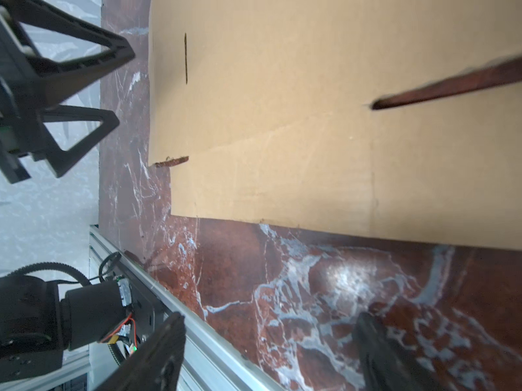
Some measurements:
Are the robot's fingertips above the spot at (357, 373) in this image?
Yes.

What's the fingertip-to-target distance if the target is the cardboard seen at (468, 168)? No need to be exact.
Measured from the fingertips, the cardboard seen at (468, 168) is 4 inches away.

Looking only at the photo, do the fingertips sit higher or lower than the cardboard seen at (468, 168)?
The fingertips are lower in the photo.

